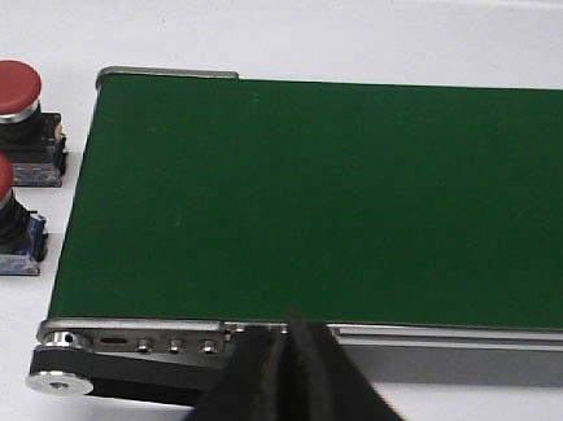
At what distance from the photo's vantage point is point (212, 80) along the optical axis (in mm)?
361

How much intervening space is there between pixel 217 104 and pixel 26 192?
0.138m

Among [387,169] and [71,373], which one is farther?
[387,169]

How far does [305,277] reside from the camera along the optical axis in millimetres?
294

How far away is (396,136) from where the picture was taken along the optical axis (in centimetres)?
34.5

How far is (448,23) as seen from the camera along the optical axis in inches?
19.87

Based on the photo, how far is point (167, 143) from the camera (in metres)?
0.335

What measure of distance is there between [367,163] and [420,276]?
0.069m

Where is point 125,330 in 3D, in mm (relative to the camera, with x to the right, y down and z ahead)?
(-68, 53, 277)

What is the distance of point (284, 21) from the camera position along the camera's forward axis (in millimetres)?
497

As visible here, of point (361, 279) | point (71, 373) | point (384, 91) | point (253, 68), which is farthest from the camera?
point (253, 68)

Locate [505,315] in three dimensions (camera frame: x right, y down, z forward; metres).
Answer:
(0.101, 0.048, 0.288)

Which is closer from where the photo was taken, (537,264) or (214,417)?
(214,417)

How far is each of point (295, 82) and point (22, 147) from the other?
16.0 centimetres

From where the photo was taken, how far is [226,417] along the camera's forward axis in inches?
3.13

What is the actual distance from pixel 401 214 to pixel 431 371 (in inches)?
3.65

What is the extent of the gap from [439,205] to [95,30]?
0.301 metres

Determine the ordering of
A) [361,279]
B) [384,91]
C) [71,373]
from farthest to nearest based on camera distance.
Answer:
[384,91] > [361,279] > [71,373]

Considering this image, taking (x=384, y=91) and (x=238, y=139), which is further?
(x=384, y=91)

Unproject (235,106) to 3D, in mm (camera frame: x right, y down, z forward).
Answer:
(-25, -57, 351)

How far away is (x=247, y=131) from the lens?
0.342 metres

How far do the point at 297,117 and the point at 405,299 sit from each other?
11.9cm

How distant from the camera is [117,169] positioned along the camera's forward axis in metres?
0.324
